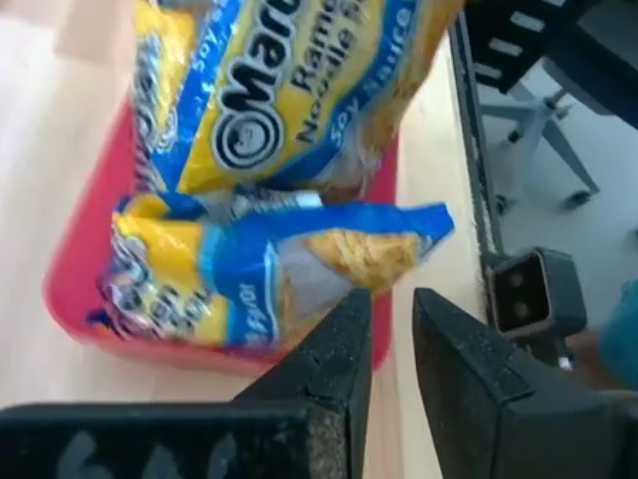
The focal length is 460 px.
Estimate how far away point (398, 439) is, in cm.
23.8
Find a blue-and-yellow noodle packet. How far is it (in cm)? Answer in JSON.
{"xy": [231, 285], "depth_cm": 13.5}
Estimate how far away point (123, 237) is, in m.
0.130
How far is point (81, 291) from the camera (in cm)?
16.5
